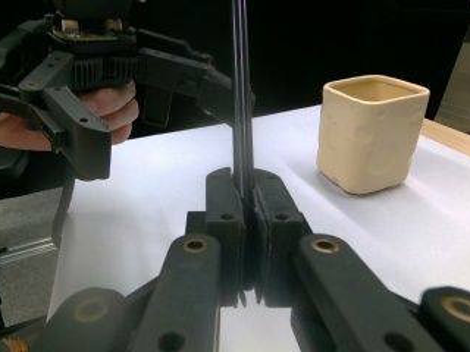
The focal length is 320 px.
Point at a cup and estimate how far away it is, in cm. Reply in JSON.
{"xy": [373, 104], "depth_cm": 29.1}
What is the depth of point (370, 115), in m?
0.296
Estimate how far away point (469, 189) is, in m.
0.341
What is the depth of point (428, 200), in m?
0.333
